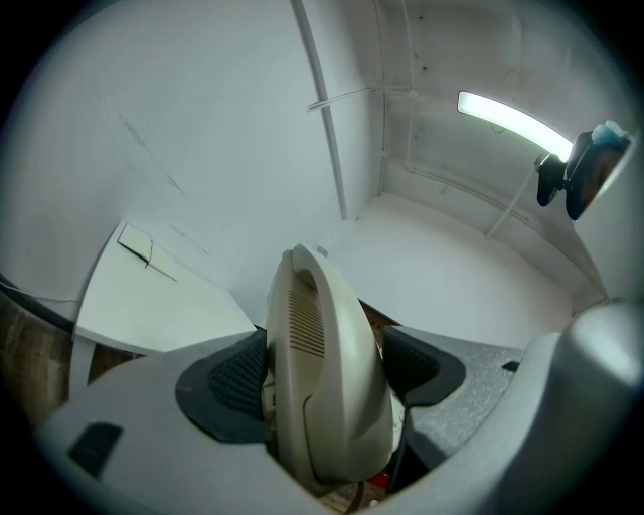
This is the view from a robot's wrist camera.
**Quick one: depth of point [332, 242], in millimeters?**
I'd say 1741 millimeters.

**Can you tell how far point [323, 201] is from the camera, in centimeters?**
It's roughly 147.0 centimeters from the lens.

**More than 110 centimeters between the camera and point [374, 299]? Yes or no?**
yes

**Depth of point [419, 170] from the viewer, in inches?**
It's about 68.2 inches away.

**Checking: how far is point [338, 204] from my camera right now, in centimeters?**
170.5 centimeters.

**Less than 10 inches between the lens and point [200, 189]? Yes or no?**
no

